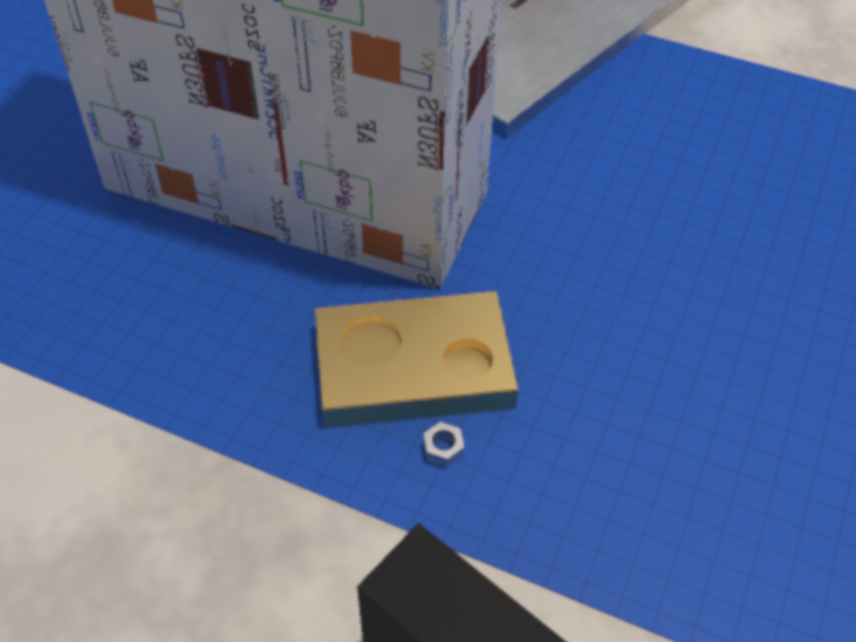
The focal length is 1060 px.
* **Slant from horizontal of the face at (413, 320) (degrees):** 0
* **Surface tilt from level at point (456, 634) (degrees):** 0
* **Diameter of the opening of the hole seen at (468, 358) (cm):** 2
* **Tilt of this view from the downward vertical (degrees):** 37
